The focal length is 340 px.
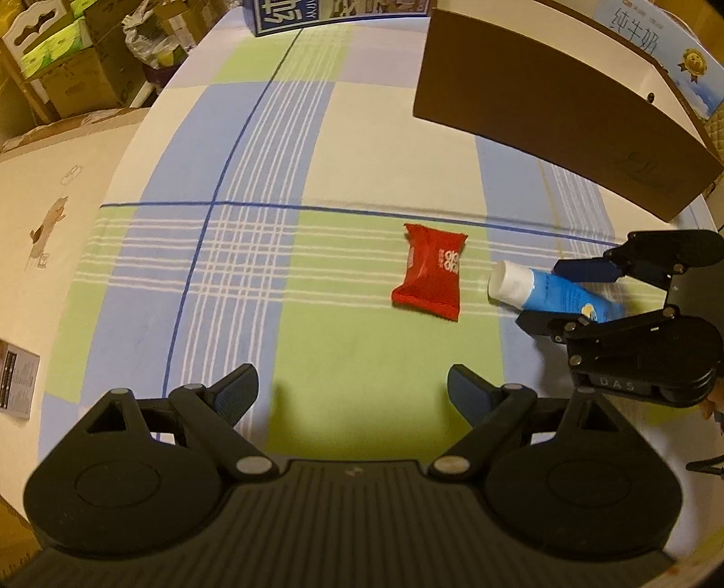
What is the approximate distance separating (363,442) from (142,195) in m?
0.268

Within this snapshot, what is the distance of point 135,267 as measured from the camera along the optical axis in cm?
22.4

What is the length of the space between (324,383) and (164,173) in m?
0.232

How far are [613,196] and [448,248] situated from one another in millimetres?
240

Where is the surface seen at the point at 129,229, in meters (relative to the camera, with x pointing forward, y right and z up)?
(0.237, -0.189, 0.049)

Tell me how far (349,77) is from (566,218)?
26.7 centimetres

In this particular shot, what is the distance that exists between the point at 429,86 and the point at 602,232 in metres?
0.212

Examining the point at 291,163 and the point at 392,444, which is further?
the point at 291,163

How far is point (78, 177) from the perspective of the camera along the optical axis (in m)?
0.620

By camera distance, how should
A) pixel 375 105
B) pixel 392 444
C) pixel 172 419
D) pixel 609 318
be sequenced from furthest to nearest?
pixel 375 105, pixel 609 318, pixel 392 444, pixel 172 419

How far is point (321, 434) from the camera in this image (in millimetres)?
188

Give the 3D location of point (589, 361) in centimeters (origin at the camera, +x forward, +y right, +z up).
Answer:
(14.8, 12.9, -4.0)

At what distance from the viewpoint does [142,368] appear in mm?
196

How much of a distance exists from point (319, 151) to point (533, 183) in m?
0.197

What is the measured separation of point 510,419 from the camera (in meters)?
0.078

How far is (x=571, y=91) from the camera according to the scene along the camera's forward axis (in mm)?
205

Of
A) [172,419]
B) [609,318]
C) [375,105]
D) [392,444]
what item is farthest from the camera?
[375,105]

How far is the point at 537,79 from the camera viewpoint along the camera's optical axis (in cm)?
21.0

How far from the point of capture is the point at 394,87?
1.035 ft

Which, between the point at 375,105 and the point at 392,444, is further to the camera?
the point at 375,105

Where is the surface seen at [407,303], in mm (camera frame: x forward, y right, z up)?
(222, 35, -10)

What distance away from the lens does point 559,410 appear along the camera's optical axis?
0.082 meters

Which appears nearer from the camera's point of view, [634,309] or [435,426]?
[435,426]
